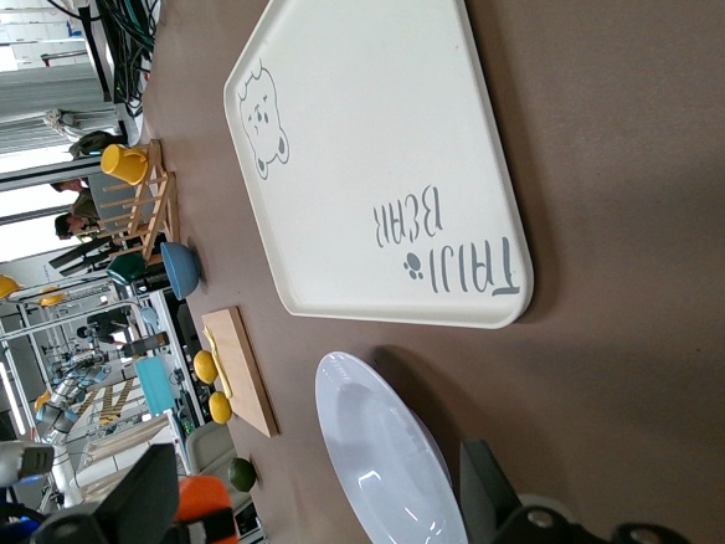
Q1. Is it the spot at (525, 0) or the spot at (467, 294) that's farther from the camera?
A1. spot at (467, 294)

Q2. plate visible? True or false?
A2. true

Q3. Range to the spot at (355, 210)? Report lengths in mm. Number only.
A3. 376

